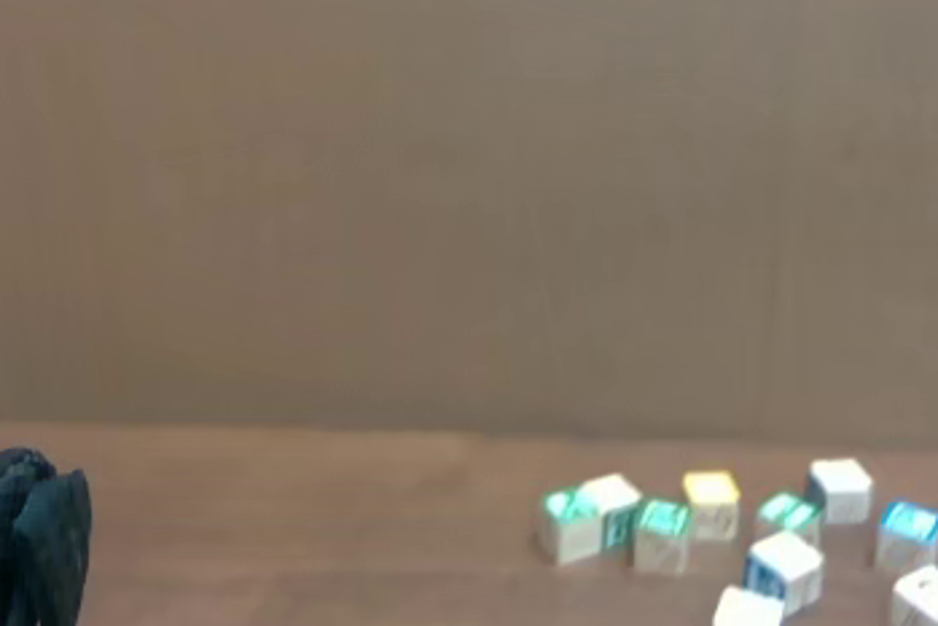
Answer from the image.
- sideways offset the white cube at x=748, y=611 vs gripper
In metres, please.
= 0.137 to the right
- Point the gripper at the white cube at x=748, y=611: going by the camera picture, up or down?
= down
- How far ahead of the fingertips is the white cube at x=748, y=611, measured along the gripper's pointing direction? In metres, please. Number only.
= 0.239
